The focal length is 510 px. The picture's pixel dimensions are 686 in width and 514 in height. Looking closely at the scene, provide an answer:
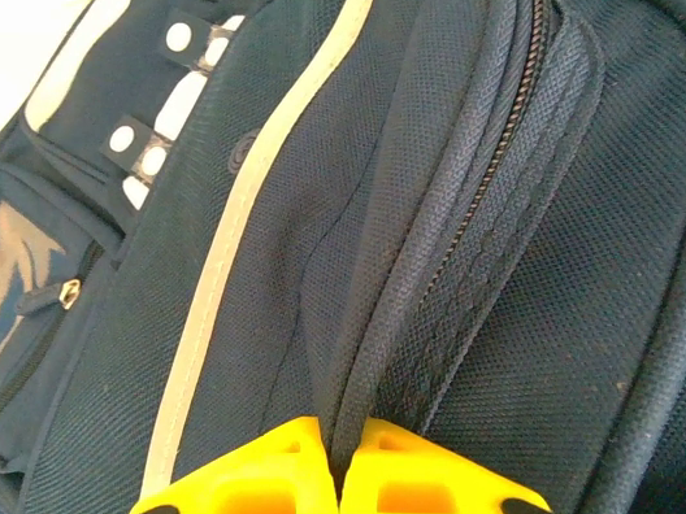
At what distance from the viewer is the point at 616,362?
7.9cm

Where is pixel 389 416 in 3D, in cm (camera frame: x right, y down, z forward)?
(0.8, 2.7, 8.8)

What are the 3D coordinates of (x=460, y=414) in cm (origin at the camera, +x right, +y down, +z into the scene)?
(2.0, 2.7, 8.9)

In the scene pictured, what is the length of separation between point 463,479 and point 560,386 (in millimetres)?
25

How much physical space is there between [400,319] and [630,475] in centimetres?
3.9

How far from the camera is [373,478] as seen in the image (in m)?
0.070

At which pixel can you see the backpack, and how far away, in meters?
[461,181], 0.081 meters

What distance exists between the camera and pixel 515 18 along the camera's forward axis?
8.5 cm

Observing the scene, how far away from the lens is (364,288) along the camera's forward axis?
82 millimetres

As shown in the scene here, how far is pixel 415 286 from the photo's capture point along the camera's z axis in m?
0.079

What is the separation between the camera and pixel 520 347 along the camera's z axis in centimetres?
8.8

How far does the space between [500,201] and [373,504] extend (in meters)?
0.051

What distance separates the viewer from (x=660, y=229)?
0.083m

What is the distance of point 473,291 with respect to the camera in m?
0.086

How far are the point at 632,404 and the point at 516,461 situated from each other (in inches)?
0.79
